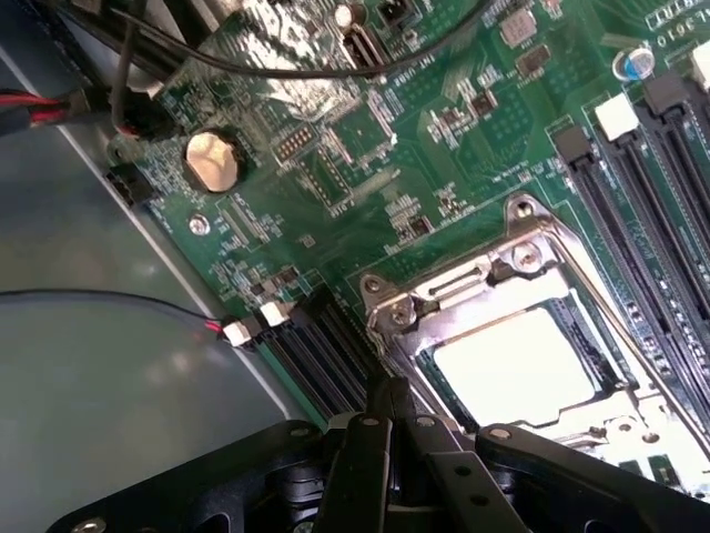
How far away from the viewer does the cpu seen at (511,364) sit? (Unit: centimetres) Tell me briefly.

Estimated at 14.6 cm.

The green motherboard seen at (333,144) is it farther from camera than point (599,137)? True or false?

true

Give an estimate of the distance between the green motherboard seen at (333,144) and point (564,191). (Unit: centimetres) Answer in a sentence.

That's roughly 7.1 cm.

